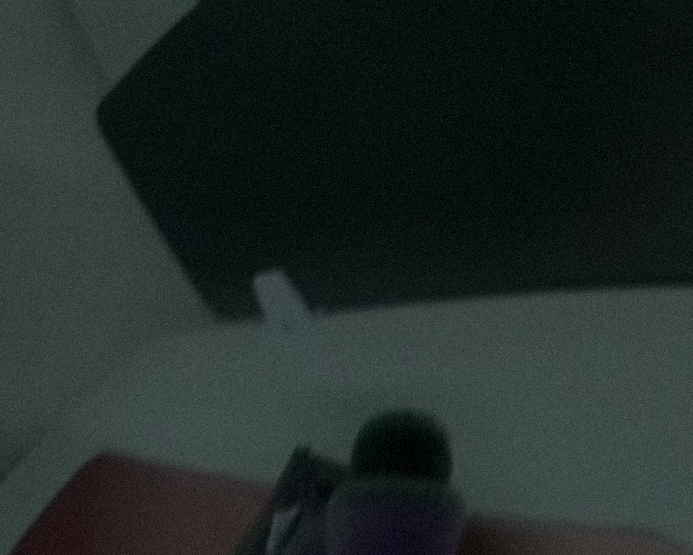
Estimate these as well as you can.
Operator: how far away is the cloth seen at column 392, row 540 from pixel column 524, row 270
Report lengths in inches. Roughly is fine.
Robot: The distance is about 8 inches.
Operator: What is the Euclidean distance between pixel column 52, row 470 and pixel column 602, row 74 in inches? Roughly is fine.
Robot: Around 21 inches, point to point.
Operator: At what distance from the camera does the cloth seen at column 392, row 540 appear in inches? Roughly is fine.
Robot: About 3 inches.
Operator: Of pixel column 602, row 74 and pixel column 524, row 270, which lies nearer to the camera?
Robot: Closer: pixel column 602, row 74
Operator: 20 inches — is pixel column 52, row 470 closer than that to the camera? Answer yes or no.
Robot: Yes
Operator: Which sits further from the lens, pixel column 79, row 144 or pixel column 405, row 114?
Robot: The farther one is pixel column 79, row 144.
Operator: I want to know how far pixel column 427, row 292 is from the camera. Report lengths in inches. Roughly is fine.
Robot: It's roughly 11 inches from the lens.
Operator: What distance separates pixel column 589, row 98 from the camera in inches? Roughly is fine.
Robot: Pixel column 589, row 98 sits about 7 inches away.
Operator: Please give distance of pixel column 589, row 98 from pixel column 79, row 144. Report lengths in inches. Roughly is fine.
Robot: ~26 inches
